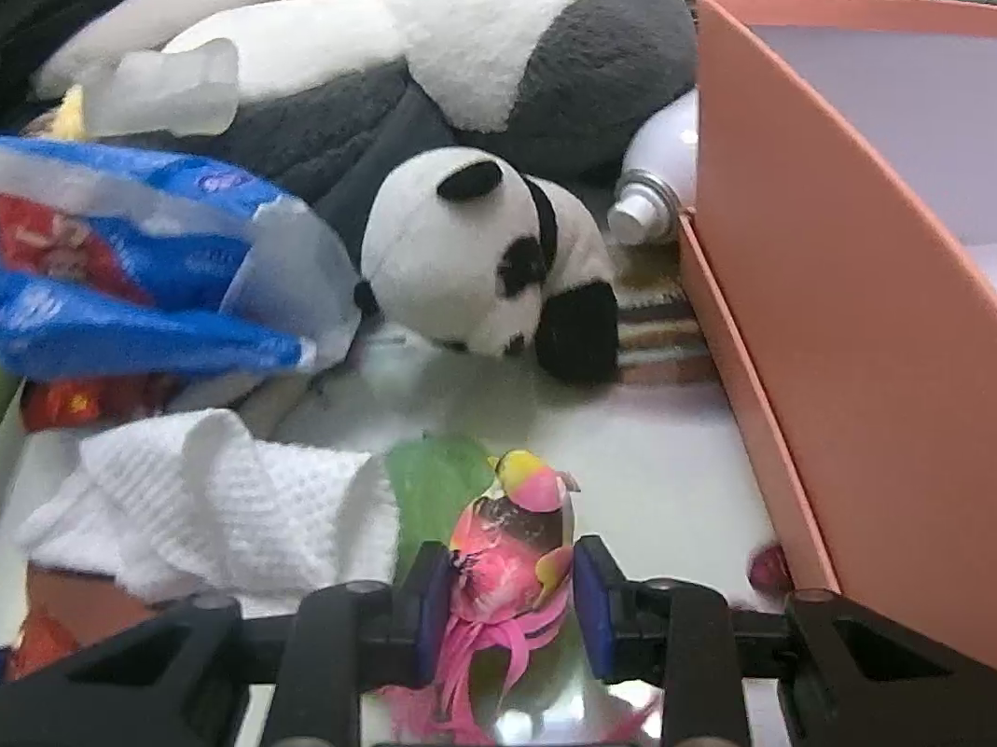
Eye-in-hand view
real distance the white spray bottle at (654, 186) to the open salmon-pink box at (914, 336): 0.161 m.
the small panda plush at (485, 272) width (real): 0.054 m.
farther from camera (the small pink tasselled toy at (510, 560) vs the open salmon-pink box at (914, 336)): The small pink tasselled toy.
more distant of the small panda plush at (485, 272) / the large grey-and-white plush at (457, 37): The large grey-and-white plush.
